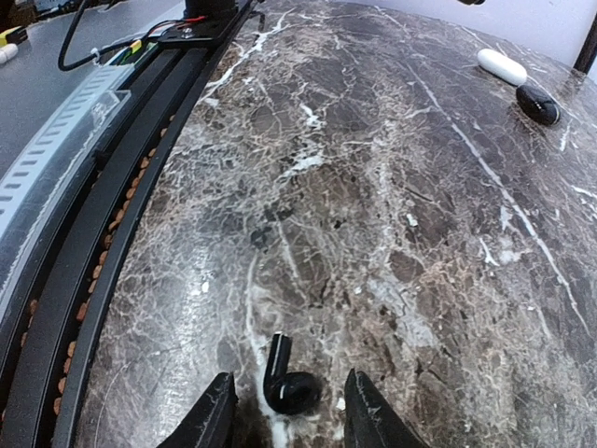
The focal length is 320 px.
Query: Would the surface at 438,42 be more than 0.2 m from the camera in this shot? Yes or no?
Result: yes
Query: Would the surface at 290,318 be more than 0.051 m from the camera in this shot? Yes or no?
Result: yes
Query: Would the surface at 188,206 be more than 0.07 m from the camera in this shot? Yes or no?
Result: yes
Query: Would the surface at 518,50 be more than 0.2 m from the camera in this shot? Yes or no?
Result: yes
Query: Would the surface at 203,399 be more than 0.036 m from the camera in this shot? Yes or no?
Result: yes
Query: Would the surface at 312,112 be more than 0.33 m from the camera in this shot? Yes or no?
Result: no
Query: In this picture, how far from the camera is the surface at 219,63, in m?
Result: 0.256 m
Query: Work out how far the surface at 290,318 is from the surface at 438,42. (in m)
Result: 0.408 m
